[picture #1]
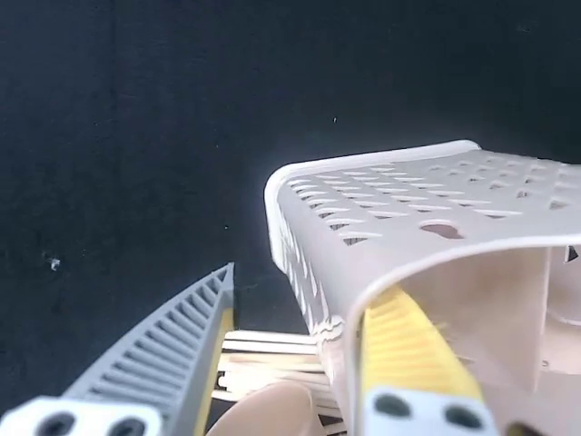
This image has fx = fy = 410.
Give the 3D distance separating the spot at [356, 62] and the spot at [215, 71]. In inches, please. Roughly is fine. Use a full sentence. From the spot at [356, 62] to the spot at [215, 71] it is 4 inches.
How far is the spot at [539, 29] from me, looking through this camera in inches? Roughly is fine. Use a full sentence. The camera is separated from the spot at [539, 29] by 11 inches.
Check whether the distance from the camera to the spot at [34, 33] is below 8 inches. no
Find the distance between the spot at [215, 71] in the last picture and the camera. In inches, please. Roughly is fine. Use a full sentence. The spot at [215, 71] in the last picture is at a depth of 11 inches.
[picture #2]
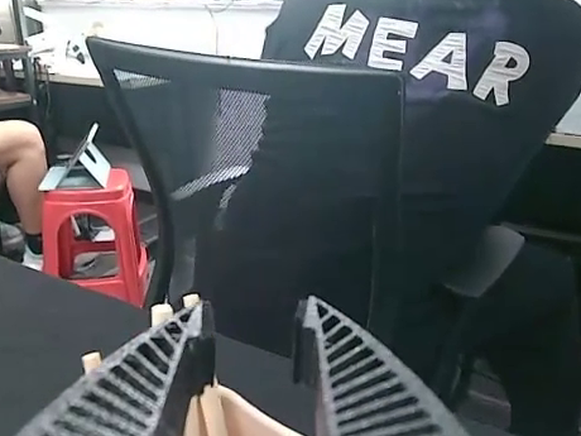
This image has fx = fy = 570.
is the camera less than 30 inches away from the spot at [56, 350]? yes
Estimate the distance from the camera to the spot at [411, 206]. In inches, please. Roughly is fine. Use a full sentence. The spot at [411, 206] sits 28 inches from the camera.
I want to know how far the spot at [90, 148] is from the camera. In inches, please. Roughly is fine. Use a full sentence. The spot at [90, 148] appears at a camera distance of 65 inches.
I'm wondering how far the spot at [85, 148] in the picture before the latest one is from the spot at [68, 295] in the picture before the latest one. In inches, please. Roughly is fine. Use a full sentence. The straight-line distance between the spot at [68, 295] in the picture before the latest one and the spot at [85, 148] in the picture before the latest one is 4 inches.
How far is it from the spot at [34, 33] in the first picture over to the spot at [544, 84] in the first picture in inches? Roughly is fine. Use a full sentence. A straight line from the spot at [34, 33] in the first picture to the spot at [544, 84] in the first picture would be 14 inches long.
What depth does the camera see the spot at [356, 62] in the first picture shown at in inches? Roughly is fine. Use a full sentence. Relative to the camera, the spot at [356, 62] in the first picture shown sits at a depth of 11 inches.
